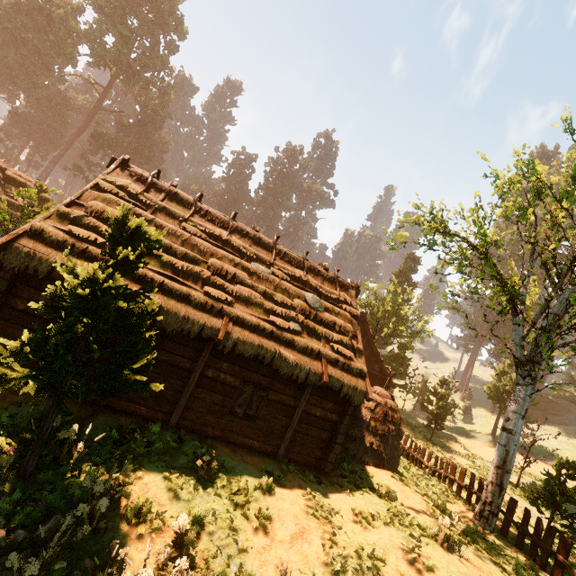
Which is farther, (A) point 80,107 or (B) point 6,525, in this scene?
(A) point 80,107

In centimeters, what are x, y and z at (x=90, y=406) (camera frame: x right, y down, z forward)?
(-593, 355, 865)

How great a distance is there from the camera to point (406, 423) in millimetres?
29562

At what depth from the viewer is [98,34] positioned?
139ft

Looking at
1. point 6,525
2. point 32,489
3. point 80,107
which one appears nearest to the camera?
point 6,525

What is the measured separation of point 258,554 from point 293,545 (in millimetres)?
929

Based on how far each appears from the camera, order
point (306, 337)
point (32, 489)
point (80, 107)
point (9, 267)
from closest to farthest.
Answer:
point (32, 489), point (9, 267), point (306, 337), point (80, 107)

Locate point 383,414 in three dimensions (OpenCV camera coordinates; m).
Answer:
(4.20, 5.54, 12.62)

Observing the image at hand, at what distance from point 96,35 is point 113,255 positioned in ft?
184

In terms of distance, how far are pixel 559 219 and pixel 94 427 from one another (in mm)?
16940

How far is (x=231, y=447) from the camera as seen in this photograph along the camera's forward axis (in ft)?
32.0

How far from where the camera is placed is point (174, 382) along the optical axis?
9328mm

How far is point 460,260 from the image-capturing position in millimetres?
13172

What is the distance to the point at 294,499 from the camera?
848 centimetres

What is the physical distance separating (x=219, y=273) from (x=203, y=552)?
7.95 meters

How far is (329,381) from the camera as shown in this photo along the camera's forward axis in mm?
10586

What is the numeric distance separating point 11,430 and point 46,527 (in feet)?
8.69

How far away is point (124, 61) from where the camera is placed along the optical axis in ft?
160

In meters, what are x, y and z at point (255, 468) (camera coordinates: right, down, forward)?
(-1.05, 5.74, 9.16)

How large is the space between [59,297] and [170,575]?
529 cm

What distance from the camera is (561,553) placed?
888cm

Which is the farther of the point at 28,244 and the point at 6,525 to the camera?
the point at 28,244

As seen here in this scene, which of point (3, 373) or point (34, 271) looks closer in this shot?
point (3, 373)
